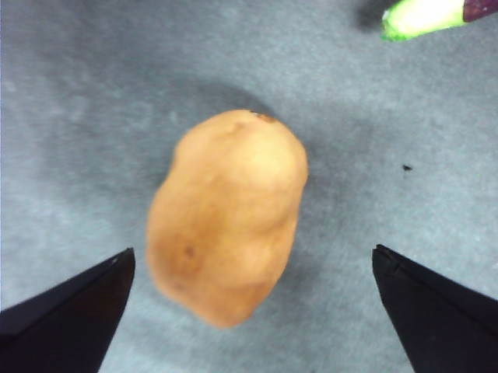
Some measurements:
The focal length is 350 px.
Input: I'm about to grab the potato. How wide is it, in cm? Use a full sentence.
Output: To fit around the potato, the fingers should spread 6.2 cm.
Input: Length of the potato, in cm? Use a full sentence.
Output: The length of the potato is about 8.7 cm.
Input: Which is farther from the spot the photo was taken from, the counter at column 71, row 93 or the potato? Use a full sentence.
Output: Of the counter and the potato, the more distant from the viewpoint is the counter.
